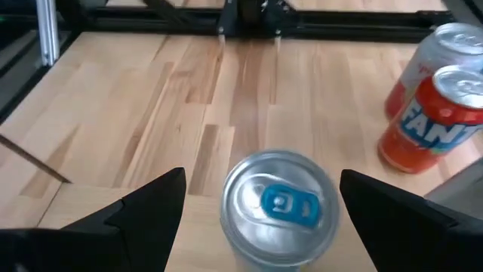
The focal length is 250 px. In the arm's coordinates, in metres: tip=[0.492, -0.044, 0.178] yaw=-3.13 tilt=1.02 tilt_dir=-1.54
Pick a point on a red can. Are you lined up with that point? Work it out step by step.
Red can: pixel (451, 47)
Going straight down, the gripper lands at: (268, 190)
Gap right in the image ≈ 0.203 m
Gap up in the image ≈ 0.178 m
Image right, in the arm's axes = (cos(yaw), sin(yaw)) = (cos(-3.13), sin(-3.13)) = (-1.000, -0.012)
Image up, in the arm's axes = (-sin(yaw), cos(yaw)) = (0.012, -1.000)
Move = gap right · image right + gap up · image up = 0.203 · (-1.000, -0.012) + 0.178 · (0.012, -1.000) = (-0.201, -0.180) m
Goal = tip + move = (0.492, -0.044) + (-0.201, -0.180) = (0.291, -0.224) m
Distance to move = √((-0.201)² + (-0.180)²) = 0.270 m
Lined up (within 0.02 m)? 0.270 ≥ 0.02, so no
